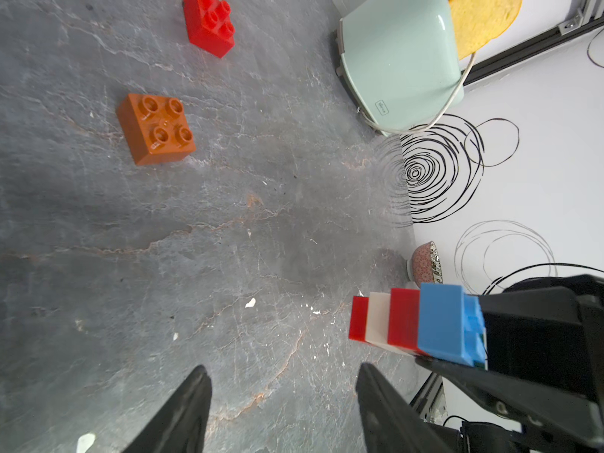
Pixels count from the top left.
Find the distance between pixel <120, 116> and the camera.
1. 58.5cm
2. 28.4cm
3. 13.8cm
3. 13.8cm
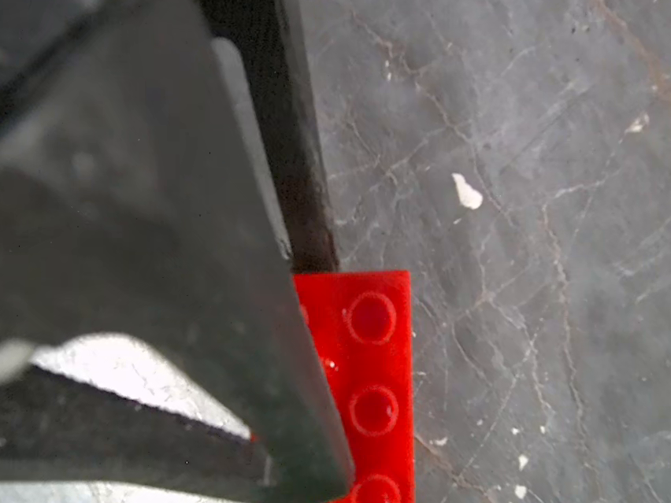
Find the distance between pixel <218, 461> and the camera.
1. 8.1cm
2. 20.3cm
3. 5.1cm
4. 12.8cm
1. 8.1cm
